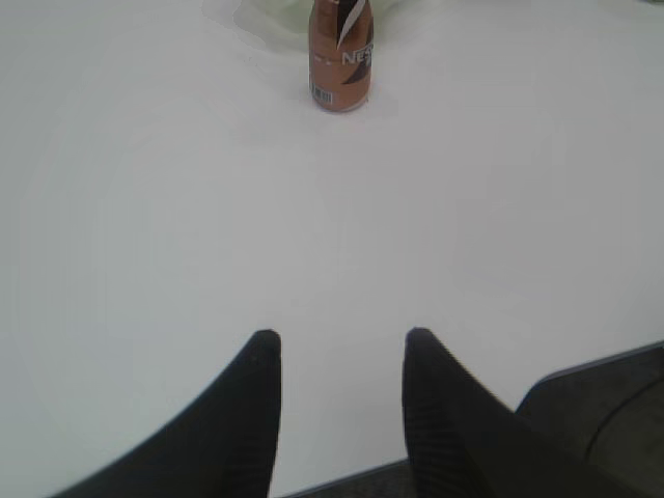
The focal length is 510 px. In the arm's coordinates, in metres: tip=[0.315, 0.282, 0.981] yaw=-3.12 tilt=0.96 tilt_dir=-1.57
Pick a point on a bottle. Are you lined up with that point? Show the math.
Bottle: pixel (339, 23)
Spot straight below the gripper: (325, 496)
Gap right in the picture ≈ 0.005 m
Gap up in the picture ≈ 0.332 m
Picture right, in the arm's axes = (cos(yaw), sin(yaw)) = (cos(-3.12), sin(-3.12)) = (-1.000, -0.022)
Picture up, in the arm's axes = (-sin(yaw), cos(yaw)) = (0.022, -1.000)
Move = gap right · picture right + gap up · picture up = 0.005 · (-1.000, -0.022) + 0.332 · (0.022, -1.000) = (0.002, -0.332) m
Goal = tip + move = (0.315, 0.282) + (0.002, -0.332) = (0.317, -0.050) m
Distance to move = √(0.002² + (-0.332)²) = 0.332 m
Lined up (within 0.02 m)? 0.332 ≥ 0.02, so no
